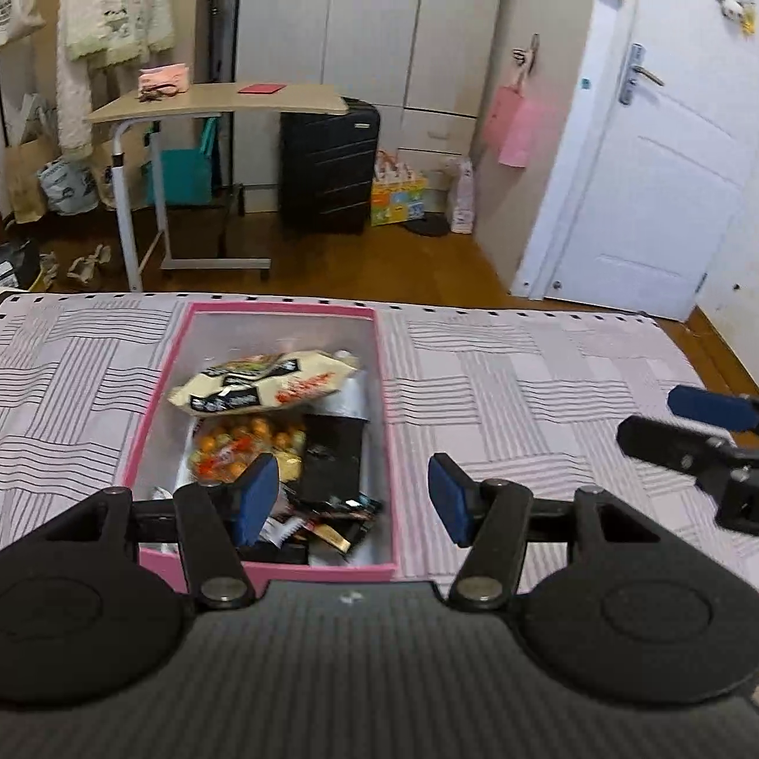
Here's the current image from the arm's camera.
Q1. What's the z-distance of the pink box at (x=151, y=409) from the camera? Measure in cm. Write numbers in words.
A1. Thirty-six centimetres

Q2. For this image, determine the depth of the striped pinkish bedsheet at (x=548, y=409). Measure in cm. Write numbers in words.
A2. Fifty-two centimetres

Q3. What does the cream snack packet at (x=265, y=383) measure lengthwise? Measure in cm. Write numbers in words.
A3. Seventeen centimetres

Q4. How much distance separates the camera from the black suitcase at (x=329, y=170)? Measure in cm. Write numbers in words.
A4. One hundred fifty-one centimetres

Q5. Say which is more distant from the camera: the cream snack packet at (x=265, y=383) or the white door at (x=665, y=176).
A5. The white door

Q6. How far back from the lens is the rolling side table at (x=221, y=103)? Measure in cm. Write numbers in words.
A6. Eighty-one centimetres

